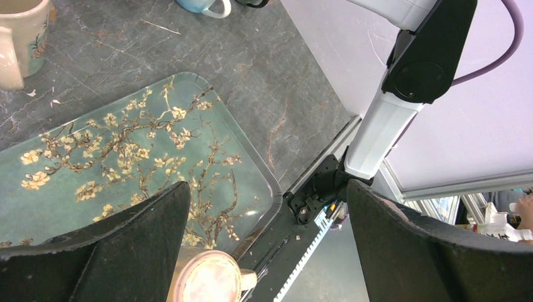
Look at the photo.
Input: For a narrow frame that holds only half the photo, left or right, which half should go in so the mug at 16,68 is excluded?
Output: Right
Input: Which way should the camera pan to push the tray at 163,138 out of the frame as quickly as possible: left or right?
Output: Right
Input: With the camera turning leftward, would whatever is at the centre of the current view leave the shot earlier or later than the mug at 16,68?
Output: Earlier
